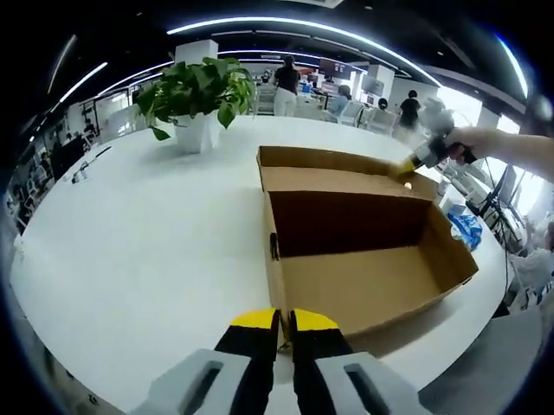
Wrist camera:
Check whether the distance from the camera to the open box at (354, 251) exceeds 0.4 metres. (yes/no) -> No.
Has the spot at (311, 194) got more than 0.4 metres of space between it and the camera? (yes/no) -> No.
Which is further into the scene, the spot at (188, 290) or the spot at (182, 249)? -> The spot at (182, 249) is farther.
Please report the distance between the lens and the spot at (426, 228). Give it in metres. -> Somewhere near 0.261 metres.
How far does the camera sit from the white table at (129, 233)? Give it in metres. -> I'd estimate 0.239 metres.
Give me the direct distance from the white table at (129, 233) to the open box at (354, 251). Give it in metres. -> That's roughly 0.387 metres.
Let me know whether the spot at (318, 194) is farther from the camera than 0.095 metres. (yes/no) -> Yes.
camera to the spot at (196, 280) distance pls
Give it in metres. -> The spot at (196, 280) sits about 0.207 metres away.
